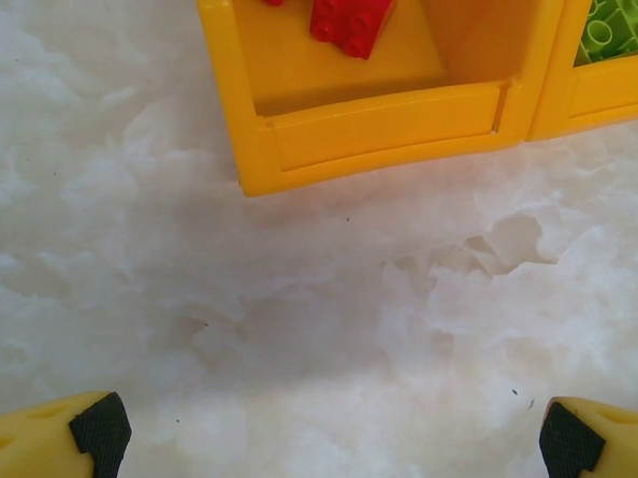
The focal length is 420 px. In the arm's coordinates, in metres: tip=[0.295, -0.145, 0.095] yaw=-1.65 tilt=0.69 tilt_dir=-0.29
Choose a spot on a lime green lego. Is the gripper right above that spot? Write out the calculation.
Lime green lego: at (621, 27)
Going straight down, the gripper lands at: (296, 388)
Offset right in the image ≈ 0.151 m
Offset up in the image ≈ 0.170 m
Image right, in the arm's axes = (cos(yaw), sin(yaw)) = (cos(-1.65), sin(-1.65)) = (-0.079, -0.997)
Image up, in the arm's axes = (-sin(yaw), cos(yaw)) = (0.997, -0.079)
Move = offset right * image right + offset up * image up = 0.151 * (-0.079, -0.997) + 0.170 * (0.997, -0.079) = (0.158, -0.164) m
New position = tip + move = (0.295, -0.145) + (0.158, -0.164) = (0.453, -0.309) m
Distance to move = sqrt(0.158^2 + (-0.164)^2) = 0.228 m
Lined up (within 0.02 m)? 0.228 >= 0.02, so no
